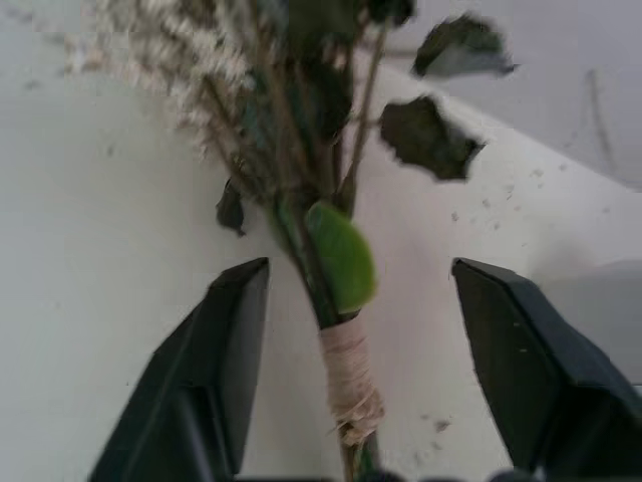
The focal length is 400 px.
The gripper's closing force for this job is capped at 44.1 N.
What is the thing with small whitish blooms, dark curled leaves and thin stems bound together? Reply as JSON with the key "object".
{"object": "dried flower bouquet"}
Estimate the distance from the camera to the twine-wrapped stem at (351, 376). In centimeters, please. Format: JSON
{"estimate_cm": 10.8}
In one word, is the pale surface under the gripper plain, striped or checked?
Plain
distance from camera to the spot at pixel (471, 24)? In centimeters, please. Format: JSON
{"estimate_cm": 10.2}
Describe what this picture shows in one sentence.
A bundle of dried flowers and leaves with wrapped stems lies on a pale surface between two dark gripper fingers.
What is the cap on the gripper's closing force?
The closing force is capped at 44.1 N.
